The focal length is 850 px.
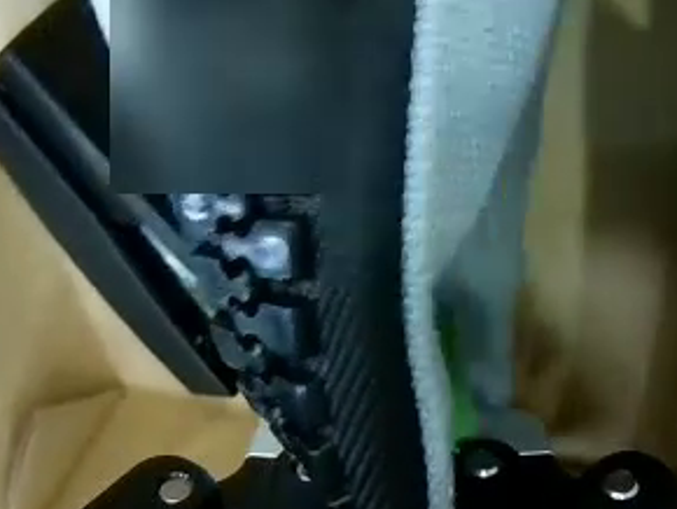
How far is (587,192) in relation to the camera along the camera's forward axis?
18.8 centimetres

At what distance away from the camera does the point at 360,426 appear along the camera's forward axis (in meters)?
0.086

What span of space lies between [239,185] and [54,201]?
14.2cm

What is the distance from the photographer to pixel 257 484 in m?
0.109

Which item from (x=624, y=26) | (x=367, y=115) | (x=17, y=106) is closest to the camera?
(x=367, y=115)

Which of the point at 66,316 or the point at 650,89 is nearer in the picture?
the point at 650,89

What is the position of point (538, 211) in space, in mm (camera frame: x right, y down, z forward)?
(47, -10, 197)

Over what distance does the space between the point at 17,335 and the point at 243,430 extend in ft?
0.274

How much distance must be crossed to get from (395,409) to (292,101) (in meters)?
0.033

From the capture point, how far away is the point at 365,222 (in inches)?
3.07

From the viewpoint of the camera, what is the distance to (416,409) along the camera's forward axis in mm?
87

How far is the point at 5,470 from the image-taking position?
244mm

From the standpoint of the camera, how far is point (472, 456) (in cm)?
10.9

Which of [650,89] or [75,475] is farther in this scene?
[75,475]

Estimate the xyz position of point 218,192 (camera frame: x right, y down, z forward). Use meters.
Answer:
(-0.011, -0.006, 0.078)

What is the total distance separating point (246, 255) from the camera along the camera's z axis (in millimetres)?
80

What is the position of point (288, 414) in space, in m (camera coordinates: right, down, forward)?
(-0.005, 0.017, 0.089)

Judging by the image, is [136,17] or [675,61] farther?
[675,61]

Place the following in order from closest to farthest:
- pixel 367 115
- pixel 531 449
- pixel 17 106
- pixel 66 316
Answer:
pixel 367 115, pixel 531 449, pixel 17 106, pixel 66 316

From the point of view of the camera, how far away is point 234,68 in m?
0.075

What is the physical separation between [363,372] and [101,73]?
0.416 ft

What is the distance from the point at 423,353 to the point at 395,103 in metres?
0.026
